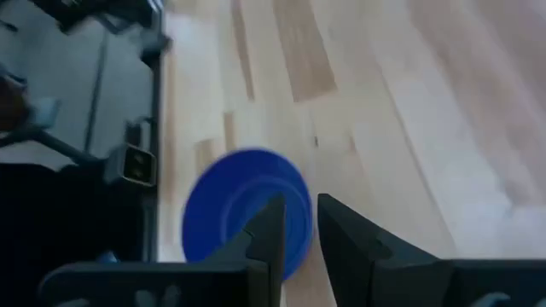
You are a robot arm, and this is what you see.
depth order the point at <504, 152> vs the point at <168, 35> - farther ... The point at <168, 35>
depth reading for the point at <425, 277> ... 0.042 m
the point at <498, 27> depth ... 0.230 m
the point at <290, 61> camera distance ... 0.312 m
